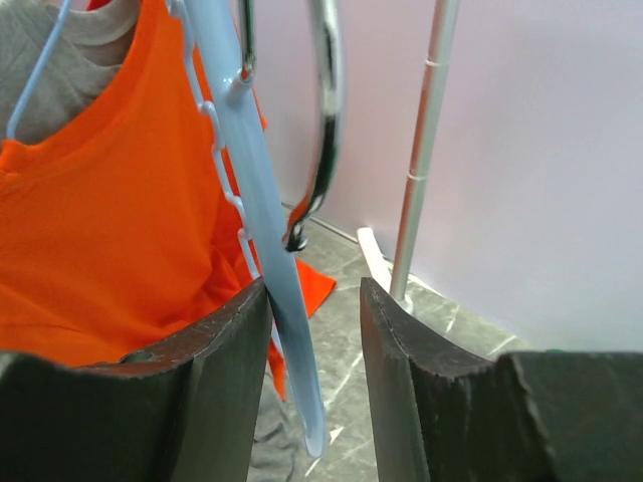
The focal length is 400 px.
Quick one: fingertip distance to the orange cloth at <122, 251>? No need to be exact.
Answer:
285 mm
What distance lies between the grey garment at <92, 45> and the tips of the gripper? No need to be exact.
Answer:
288 mm
